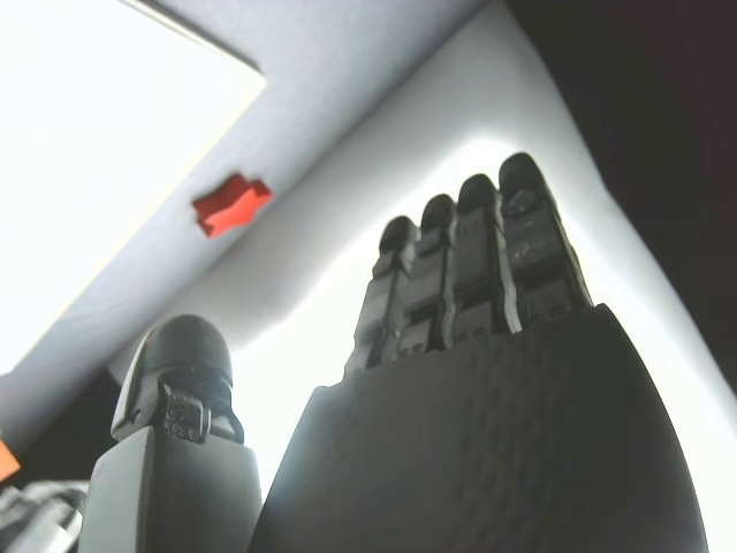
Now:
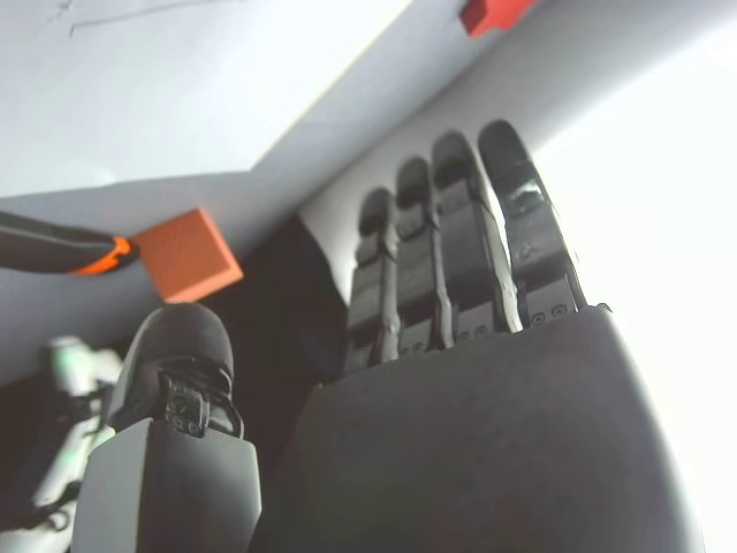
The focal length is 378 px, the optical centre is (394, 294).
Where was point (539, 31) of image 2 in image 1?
[290, 211]
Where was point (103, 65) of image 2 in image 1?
out of view
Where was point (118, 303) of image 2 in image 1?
out of view
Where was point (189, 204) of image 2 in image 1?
out of view
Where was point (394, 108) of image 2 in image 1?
[175, 279]
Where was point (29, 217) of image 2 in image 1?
out of view
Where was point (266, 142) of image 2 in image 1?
[21, 348]
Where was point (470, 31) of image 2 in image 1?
[208, 236]
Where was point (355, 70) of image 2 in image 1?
[102, 280]
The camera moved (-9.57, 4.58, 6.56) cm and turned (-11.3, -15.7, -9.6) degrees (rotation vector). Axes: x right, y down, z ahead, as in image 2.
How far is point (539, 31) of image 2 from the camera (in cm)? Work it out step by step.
Match in image 1: (290, 211)
Lens distortion: small
Corrected for the turn = (290, 211) rotated by (11.3, 15.7, 9.6) degrees = (415, 124)
Parallax in x = 415 - 539 = -124 px
Pixels from centre = 415 - 394 = 21 px
Depth = (focal length * move right - pixels from centre * move ahead) / parallax = (378 * (-9.57) - 21 * 6.56) / (-124) = (-3617.46 - 137.76) / (-124) = -3755.22 / (-124) = 30.3 cm
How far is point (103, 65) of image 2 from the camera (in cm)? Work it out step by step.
Match in image 1: out of view, so can't triangulate
Depth by eye ~ 13.7 cm
